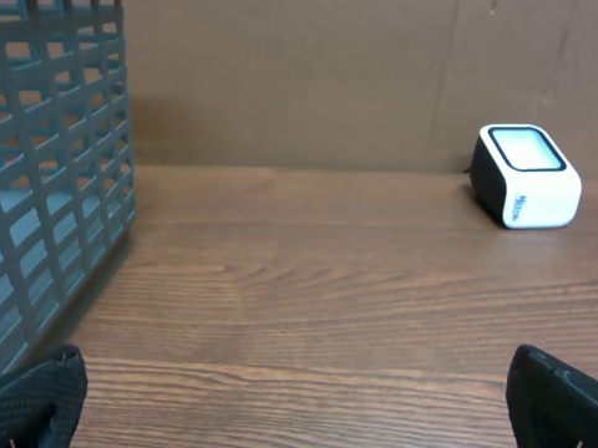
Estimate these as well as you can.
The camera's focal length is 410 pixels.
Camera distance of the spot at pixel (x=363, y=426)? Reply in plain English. That's 262mm.
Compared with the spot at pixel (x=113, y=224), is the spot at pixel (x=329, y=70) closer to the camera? No
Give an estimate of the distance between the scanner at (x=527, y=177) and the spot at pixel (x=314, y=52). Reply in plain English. It comes to 308mm.
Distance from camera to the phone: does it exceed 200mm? This photo doesn't show any phone.
